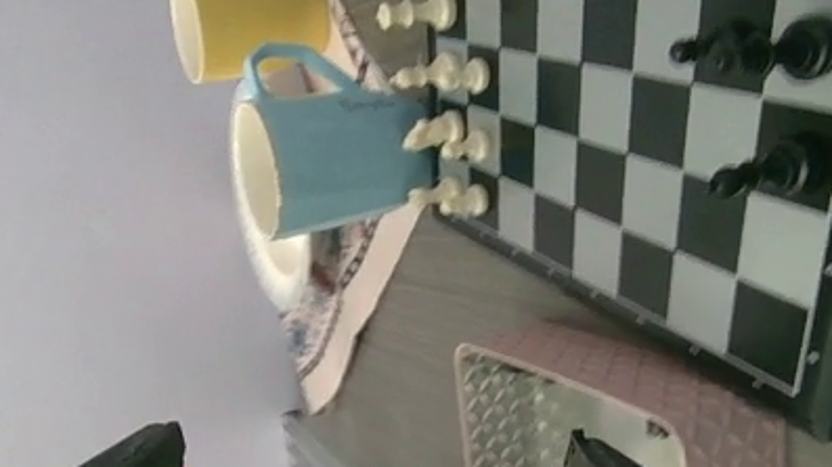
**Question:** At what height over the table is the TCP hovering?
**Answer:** 19.5 centimetres

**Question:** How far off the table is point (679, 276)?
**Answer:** 1.7 centimetres

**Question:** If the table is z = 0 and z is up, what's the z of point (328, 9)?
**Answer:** 0.0 centimetres

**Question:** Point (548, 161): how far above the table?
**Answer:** 1.7 centimetres

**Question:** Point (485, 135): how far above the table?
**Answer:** 1.8 centimetres

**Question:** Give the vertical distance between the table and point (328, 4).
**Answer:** 0.0 centimetres

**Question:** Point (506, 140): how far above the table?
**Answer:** 1.7 centimetres

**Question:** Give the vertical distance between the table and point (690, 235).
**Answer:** 1.7 centimetres

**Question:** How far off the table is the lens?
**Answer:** 24.2 centimetres

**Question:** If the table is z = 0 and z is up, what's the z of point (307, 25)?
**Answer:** 2.1 centimetres

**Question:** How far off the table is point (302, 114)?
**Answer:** 8.7 centimetres

